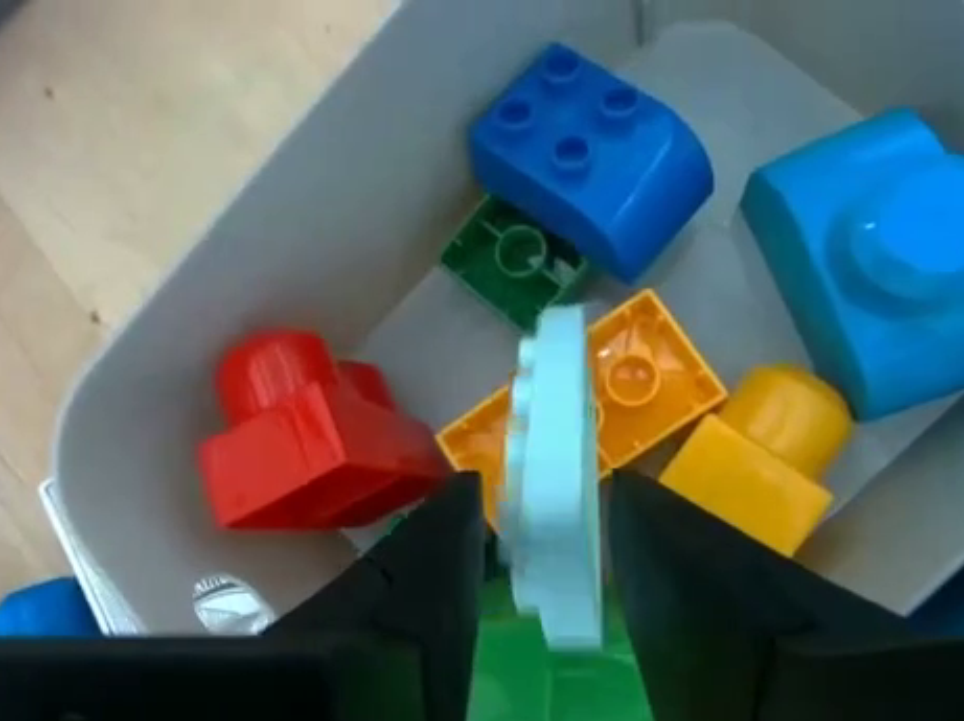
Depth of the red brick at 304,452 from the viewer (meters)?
The camera is 0.131 meters from the red brick at 304,452.
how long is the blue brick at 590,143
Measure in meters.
It measures roughly 0.050 meters.
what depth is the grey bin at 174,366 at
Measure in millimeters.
Its depth is about 140 millimeters.
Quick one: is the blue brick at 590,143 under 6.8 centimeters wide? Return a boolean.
True
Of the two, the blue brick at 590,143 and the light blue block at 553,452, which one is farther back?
The blue brick.
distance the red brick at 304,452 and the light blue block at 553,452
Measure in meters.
Roughly 0.059 meters in a straight line.
